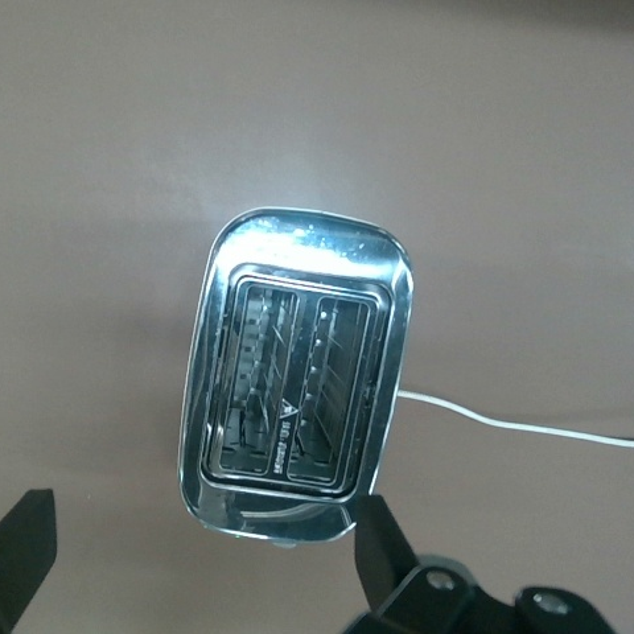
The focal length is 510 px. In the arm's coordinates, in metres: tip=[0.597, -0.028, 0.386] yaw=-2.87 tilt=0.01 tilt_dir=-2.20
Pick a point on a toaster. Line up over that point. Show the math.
Toaster: at (295, 396)
Going straight down, the gripper lands at: (223, 370)
Error right in the picture ≈ 0.052 m
Error up in the picture ≈ -0.021 m
Picture right, in the arm's axes = (cos(yaw), sin(yaw)) = (cos(-2.87), sin(-2.87)) = (-0.963, -0.268)
Picture up, in the arm's axes = (-sin(yaw), cos(yaw)) = (0.268, -0.963)
Move = error right · picture right + error up · picture up = 0.052 · (-0.963, -0.268) + (-0.021) · (0.268, -0.963) = (-0.056, 0.006) m
New position = tip + move = (0.597, -0.028) + (-0.056, 0.006) = (0.541, -0.022) m
Length of the move = √((-0.056)² + 0.006²) = 0.056 m
Lined up before moving (within 0.02 m)? 0.056 ≥ 0.02, so no
